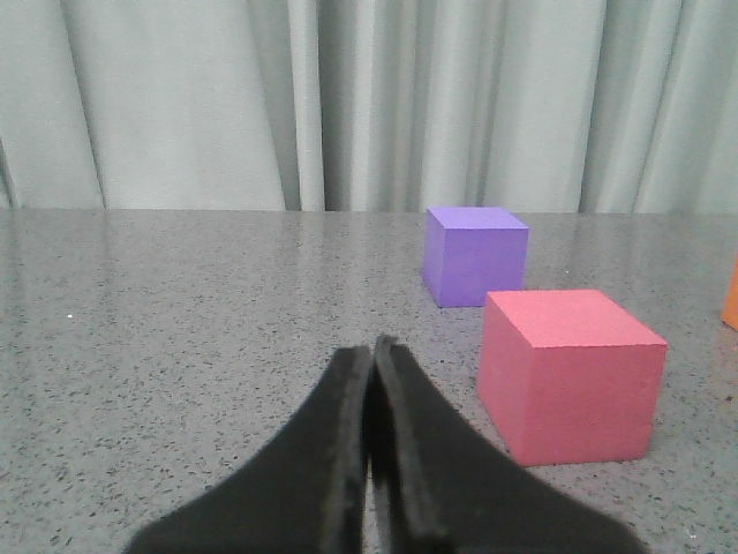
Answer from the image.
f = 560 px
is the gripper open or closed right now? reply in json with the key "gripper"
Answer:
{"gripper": "closed"}
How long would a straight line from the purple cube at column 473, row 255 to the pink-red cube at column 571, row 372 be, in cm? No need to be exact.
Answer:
About 17 cm
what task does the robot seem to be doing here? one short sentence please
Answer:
it seems to be getting ready to handle the colored cubes on the speckled surface.
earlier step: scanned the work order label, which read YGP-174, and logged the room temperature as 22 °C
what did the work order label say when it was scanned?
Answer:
it said YGP-174
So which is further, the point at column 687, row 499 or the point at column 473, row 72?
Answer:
The point at column 473, row 72
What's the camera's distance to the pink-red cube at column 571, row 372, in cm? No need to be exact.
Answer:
About 24 cm
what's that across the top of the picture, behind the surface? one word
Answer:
curtain
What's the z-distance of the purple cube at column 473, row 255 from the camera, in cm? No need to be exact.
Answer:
About 40 cm
